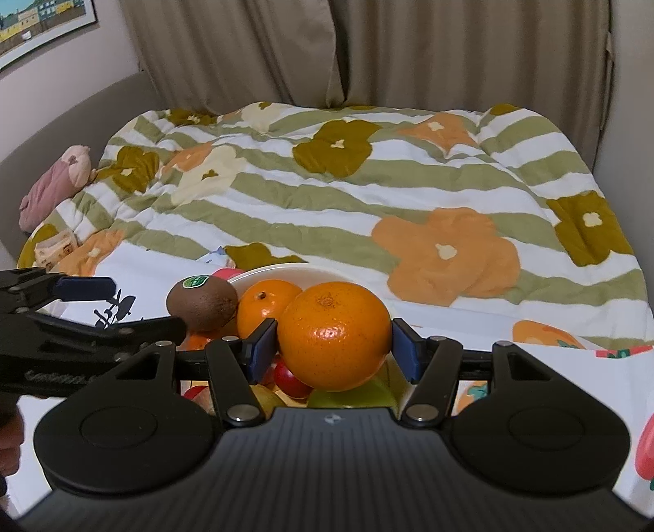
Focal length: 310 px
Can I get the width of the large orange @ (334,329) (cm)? 4.9 cm.
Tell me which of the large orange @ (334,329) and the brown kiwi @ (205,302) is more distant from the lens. The brown kiwi.
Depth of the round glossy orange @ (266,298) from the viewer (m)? 0.223 m.
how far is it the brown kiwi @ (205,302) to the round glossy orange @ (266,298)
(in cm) 4.7 cm.
